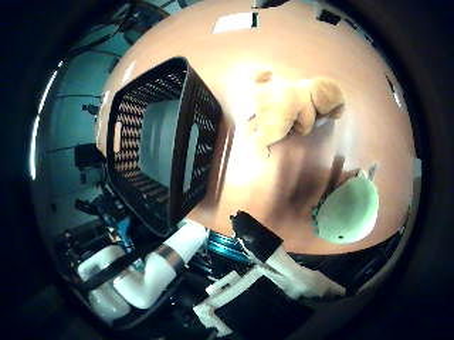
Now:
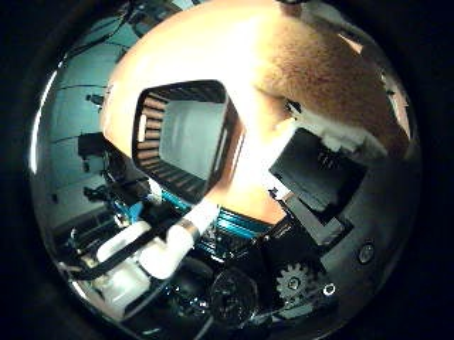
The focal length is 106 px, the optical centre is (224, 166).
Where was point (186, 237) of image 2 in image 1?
[166, 267]
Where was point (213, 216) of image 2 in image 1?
[202, 239]
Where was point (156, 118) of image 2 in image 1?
[134, 125]
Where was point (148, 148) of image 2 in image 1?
[125, 159]
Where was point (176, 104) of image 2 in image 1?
[153, 107]
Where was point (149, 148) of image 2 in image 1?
[127, 159]
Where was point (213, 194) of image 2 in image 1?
[197, 215]
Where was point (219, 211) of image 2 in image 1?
[209, 234]
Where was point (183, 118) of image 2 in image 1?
[160, 123]
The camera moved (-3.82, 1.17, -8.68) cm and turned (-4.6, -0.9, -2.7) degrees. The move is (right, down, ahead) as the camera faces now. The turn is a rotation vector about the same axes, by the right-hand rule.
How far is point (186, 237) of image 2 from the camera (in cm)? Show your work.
Match in image 1: (166, 267)
Lens distortion: too large to triangulate
Estimated depth ≈ 28.6 cm
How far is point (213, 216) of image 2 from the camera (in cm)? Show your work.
Match in image 1: (202, 239)
Lens distortion: too large to triangulate
Estimated depth ≈ 42.5 cm
